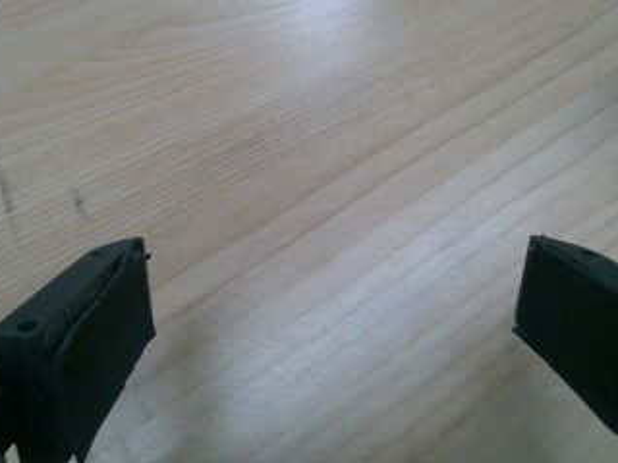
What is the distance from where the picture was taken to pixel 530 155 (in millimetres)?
140

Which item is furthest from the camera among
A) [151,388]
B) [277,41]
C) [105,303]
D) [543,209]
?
[277,41]

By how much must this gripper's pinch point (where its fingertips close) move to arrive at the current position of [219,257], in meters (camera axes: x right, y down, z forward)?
(-0.031, 0.000, 0.010)

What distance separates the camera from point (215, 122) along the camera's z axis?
0.15 m

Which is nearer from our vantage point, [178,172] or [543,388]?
[543,388]

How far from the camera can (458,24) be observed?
0.562 ft

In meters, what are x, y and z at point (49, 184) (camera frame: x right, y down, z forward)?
(-0.088, -0.016, 0.137)

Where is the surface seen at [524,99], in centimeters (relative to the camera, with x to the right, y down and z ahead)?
(7.6, -4.7, 15.2)

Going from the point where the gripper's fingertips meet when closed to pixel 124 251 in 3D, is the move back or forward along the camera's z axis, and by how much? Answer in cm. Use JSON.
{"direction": "back", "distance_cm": 3.2}

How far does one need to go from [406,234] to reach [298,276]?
0.04m

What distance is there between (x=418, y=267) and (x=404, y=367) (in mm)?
29

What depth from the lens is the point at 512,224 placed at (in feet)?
0.42

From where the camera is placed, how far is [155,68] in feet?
0.53

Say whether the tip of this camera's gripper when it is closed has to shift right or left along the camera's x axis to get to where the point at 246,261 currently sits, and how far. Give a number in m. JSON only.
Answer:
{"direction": "left", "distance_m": 0.022}

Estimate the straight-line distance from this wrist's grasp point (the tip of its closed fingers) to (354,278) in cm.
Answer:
1.3

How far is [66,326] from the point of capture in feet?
0.20

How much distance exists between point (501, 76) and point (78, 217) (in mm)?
156

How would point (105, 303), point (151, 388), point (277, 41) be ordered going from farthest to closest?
point (277, 41) > point (151, 388) > point (105, 303)

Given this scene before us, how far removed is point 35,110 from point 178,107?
0.06m

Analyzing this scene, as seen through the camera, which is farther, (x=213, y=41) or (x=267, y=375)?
(x=213, y=41)

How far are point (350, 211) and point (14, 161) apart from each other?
0.12m

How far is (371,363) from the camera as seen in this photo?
110mm

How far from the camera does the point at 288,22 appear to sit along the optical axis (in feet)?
0.57

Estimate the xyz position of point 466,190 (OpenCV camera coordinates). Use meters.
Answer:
(0.049, -0.013, 0.134)

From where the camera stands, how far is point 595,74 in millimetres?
157

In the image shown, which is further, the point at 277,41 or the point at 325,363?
the point at 277,41

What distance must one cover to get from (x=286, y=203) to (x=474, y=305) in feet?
0.20
